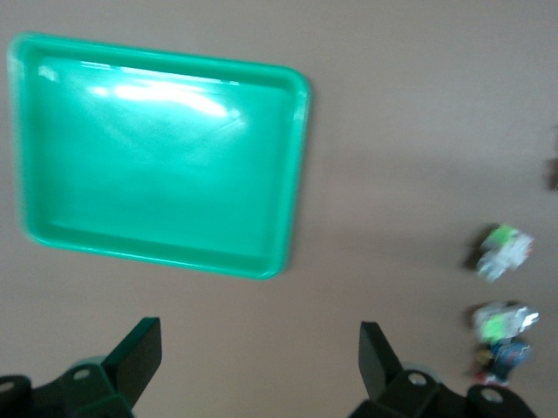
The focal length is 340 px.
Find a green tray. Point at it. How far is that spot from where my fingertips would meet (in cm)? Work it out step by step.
Where the fingertips would meet: at (260, 340), depth ≈ 16.4 cm
Green tray: at (165, 166), depth ≈ 41.8 cm
Forward = object depth - fingertip depth = 41.8 - 16.4 = 25.4 cm
Right of the fingertips ≈ -13.4 cm
Down from the fingertips ≈ -11.9 cm
Distance = √(forward² + right² + down²) = √(25.4² + (-13.4)² + (-11.9)²) = 31.1 cm
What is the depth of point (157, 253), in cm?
42.9
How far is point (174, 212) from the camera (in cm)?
43.2
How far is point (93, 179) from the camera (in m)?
0.427
